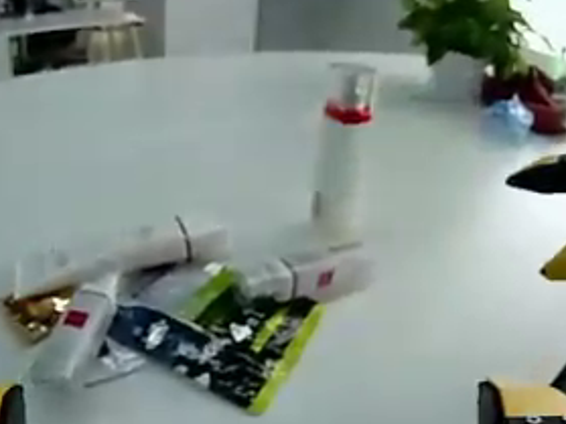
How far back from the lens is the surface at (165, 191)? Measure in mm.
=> About 473 mm.
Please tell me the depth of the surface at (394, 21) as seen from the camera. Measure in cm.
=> The camera is 252.8 cm from the surface at (394, 21).
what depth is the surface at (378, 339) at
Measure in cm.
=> Roughly 31.3 cm from the viewpoint.
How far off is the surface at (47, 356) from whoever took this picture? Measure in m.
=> It's 0.218 m away.
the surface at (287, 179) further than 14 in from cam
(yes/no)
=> yes
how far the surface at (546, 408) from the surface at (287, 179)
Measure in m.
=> About 0.457 m apart.
